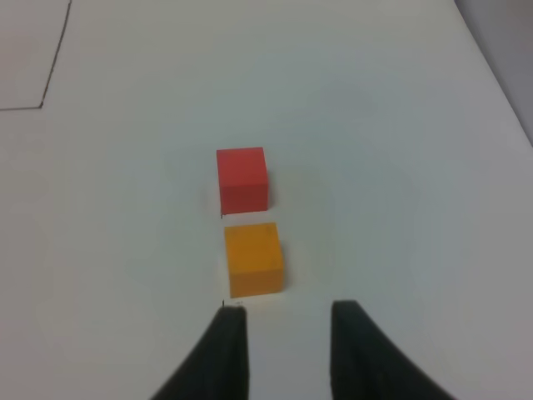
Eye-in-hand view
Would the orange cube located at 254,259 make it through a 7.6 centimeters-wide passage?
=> Yes.
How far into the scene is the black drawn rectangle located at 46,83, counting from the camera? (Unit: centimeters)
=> The depth is 52.4 centimeters.
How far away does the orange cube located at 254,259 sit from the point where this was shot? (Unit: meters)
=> That's 0.360 meters.
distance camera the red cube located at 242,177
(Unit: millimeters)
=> About 404 millimeters.
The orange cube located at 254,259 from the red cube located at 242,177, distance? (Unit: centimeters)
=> I get 7.6 centimeters.
